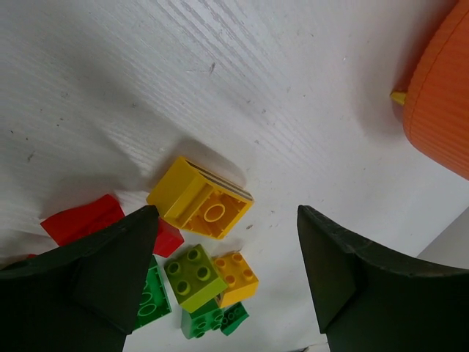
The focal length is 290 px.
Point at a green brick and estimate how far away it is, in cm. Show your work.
Location: (196, 281)
Edge pixels: (179, 256), (208, 301)
Span in pixels = √((208 - 179)² + (301 - 256)²) = 54 px
Actual span ≈ 3.7 cm
Depth = focal length · actual span / span in pixels = 290 · 3.7 / 54 = 19.9 cm
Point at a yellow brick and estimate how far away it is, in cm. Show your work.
Location: (231, 265)
Edge pixels: (224, 255), (241, 300)
Span in pixels = √((241 - 224)² + (300 - 255)²) = 48 px
Actual span ≈ 3.6 cm
Depth = focal length · actual span / span in pixels = 290 · 3.6 / 48 = 21.8 cm
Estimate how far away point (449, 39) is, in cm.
17.1
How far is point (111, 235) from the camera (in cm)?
10.1
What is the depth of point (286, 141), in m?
0.19
